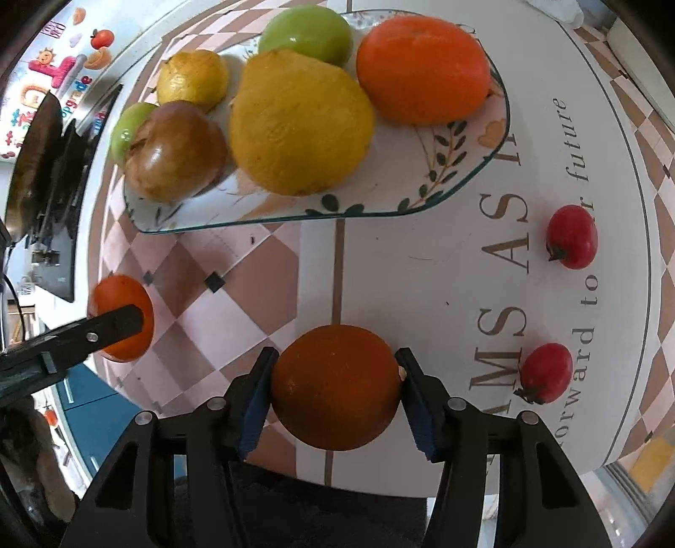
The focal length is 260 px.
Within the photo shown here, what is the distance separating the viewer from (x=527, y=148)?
10.5 centimetres

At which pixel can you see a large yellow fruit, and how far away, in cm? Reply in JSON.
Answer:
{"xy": [299, 122], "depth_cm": 7.5}

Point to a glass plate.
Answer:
[400, 168]

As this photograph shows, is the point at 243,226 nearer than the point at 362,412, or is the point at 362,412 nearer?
the point at 362,412

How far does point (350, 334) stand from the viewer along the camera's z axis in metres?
0.100

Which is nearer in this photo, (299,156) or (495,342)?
(299,156)

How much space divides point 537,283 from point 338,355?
0.359 ft

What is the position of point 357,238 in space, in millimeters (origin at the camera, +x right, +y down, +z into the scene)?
(12, -25, 134)

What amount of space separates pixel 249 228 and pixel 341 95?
0.329 feet

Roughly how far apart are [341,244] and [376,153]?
0.052 meters

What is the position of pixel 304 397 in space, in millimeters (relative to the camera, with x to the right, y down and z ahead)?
(-11, 40, 88)

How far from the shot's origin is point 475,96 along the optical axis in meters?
0.077

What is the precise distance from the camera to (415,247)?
126 millimetres

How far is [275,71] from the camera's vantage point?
68 millimetres

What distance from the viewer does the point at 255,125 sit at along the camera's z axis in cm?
7.6

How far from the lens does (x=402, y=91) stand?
82 mm

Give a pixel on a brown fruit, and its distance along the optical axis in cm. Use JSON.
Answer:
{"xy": [175, 152], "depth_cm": 10.4}

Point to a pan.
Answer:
(38, 160)

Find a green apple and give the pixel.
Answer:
[305, 36]

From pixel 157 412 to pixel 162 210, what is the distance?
185 mm

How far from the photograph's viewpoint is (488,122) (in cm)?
9.0

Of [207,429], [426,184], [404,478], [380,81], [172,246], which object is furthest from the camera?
[172,246]
